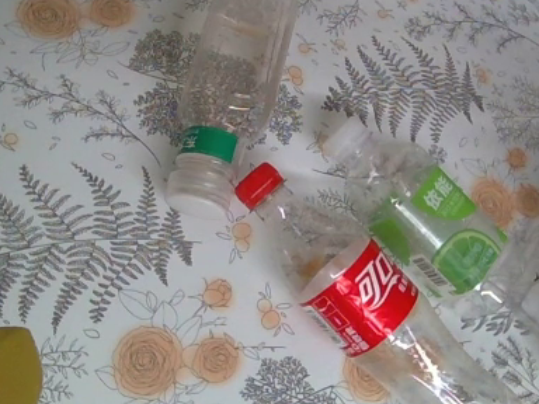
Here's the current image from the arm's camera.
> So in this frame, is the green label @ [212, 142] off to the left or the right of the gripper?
left
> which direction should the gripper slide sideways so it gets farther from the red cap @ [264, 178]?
right
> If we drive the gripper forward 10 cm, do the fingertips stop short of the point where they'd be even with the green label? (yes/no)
yes
